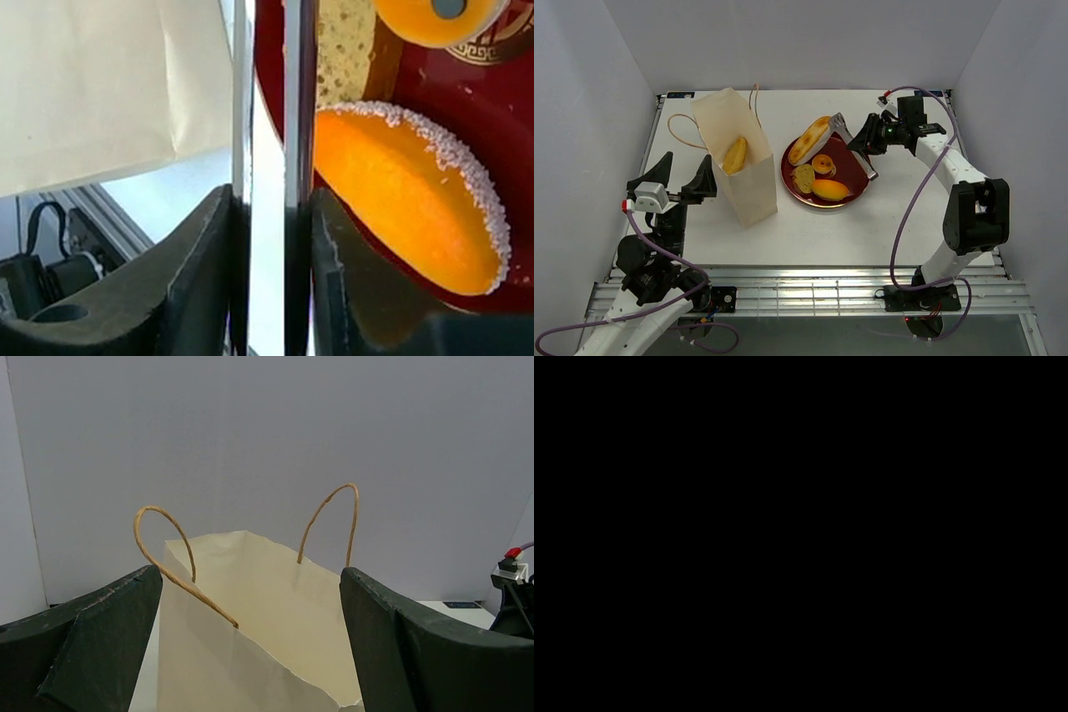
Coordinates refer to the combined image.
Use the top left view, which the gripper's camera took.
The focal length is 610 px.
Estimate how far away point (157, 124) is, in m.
0.39
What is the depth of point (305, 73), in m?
0.14
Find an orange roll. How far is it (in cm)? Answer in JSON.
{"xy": [409, 191], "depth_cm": 26.1}
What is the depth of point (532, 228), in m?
0.28
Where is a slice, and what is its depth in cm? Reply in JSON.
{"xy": [344, 34], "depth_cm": 31.1}
